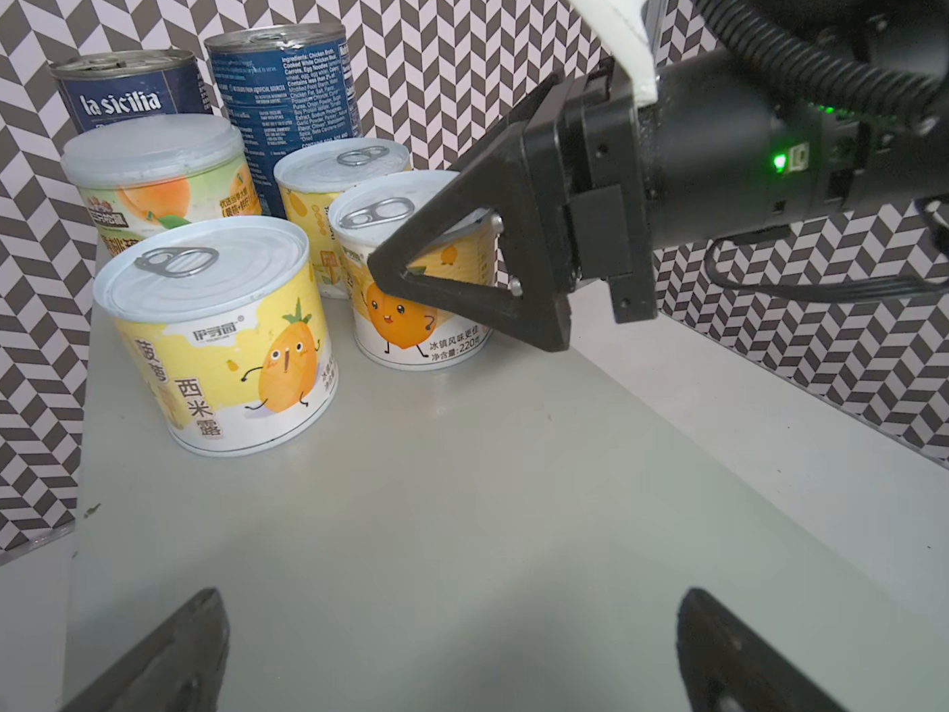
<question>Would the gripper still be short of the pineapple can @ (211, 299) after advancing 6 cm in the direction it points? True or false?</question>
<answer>True.</answer>
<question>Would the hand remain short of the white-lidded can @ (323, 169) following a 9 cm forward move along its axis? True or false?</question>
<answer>True.</answer>
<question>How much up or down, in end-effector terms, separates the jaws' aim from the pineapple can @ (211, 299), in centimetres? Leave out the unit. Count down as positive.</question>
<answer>-3.4</answer>
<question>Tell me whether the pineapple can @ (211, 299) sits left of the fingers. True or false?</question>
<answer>True.</answer>
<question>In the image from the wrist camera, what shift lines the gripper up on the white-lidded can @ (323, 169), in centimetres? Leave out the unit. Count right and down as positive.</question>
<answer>[-6.2, -6.1]</answer>
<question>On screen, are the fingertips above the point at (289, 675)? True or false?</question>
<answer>True.</answer>
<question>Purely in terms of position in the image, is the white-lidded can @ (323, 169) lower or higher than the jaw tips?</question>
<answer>Higher.</answer>
